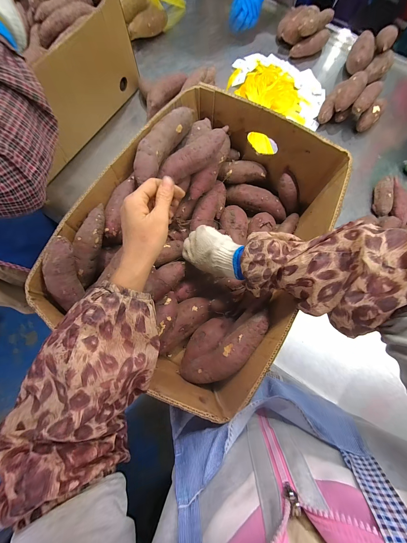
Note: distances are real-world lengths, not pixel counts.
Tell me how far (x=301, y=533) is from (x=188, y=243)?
0.379 m

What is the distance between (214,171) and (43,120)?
30.9 cm

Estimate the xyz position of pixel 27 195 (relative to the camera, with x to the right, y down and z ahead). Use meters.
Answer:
(-0.273, -0.119, 0.327)

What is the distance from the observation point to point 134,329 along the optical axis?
0.238 metres

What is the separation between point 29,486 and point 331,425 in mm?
286

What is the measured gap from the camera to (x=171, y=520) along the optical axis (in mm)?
187

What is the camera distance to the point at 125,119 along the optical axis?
67.5 centimetres

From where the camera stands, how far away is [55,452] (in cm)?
18.9

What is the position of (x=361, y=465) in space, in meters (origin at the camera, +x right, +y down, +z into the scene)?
(0.136, 0.167, 0.182)

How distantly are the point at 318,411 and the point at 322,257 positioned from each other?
0.189 meters

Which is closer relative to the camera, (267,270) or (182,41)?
(267,270)

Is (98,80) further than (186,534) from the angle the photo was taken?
Yes

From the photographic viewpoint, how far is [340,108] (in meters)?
0.612

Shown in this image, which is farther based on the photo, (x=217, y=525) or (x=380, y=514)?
(x=217, y=525)

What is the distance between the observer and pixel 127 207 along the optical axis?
245 millimetres

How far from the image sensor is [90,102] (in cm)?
58.9

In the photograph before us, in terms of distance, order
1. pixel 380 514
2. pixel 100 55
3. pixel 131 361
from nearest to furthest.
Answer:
pixel 380 514 → pixel 131 361 → pixel 100 55

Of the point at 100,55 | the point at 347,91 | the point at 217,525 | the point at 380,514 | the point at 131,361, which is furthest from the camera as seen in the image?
the point at 347,91

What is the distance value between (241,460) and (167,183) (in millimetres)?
314

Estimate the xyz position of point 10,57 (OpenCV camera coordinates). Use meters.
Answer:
(-0.281, -0.312, 0.307)

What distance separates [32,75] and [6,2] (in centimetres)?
11.4

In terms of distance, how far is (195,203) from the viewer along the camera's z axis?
48.8 centimetres

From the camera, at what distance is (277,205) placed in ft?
1.723
